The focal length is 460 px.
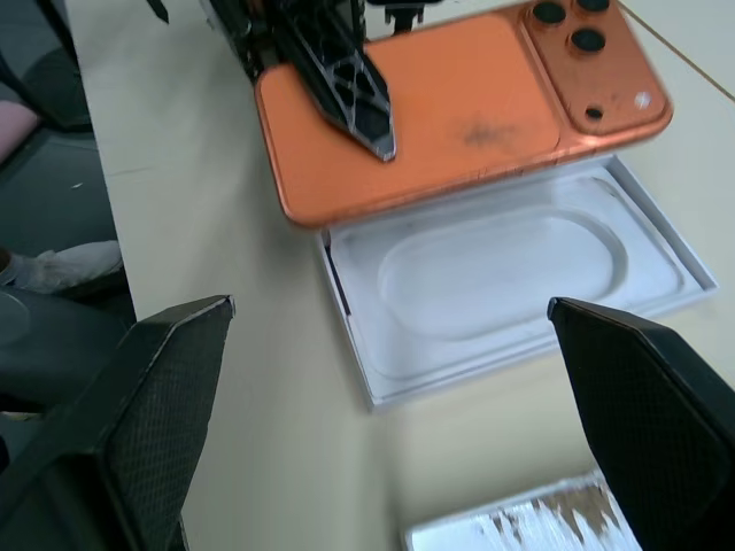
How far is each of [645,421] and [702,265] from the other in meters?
0.218

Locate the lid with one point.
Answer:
(517, 282)

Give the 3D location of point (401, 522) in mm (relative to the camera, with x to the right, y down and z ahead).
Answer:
(17, 106, 192)

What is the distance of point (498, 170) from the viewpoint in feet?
0.559

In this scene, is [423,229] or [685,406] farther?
[423,229]

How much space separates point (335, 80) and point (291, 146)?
0.029m

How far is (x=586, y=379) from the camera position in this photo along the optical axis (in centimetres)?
8.7

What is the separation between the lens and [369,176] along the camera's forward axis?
16.8 centimetres

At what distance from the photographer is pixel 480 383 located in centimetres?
21.9

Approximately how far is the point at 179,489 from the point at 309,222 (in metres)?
0.110

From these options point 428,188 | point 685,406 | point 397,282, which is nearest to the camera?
point 685,406

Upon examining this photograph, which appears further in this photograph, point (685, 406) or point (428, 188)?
point (428, 188)

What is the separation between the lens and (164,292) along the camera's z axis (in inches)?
9.68

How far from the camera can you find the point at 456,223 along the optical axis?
258 millimetres

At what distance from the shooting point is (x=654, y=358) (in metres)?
0.067

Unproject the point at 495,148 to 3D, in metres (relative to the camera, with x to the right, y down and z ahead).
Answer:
(0.051, -0.048, 0.173)

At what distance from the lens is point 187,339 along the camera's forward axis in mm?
75

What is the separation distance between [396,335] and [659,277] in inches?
5.74
